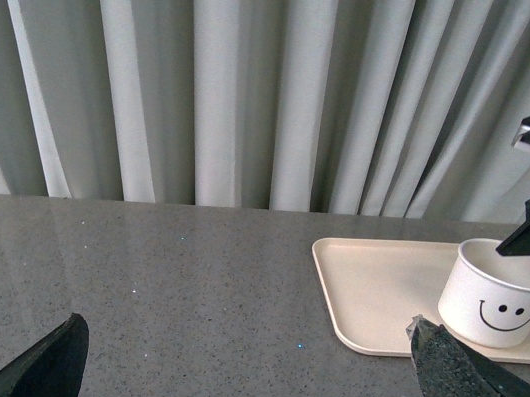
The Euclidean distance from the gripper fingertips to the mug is 0.382 m.
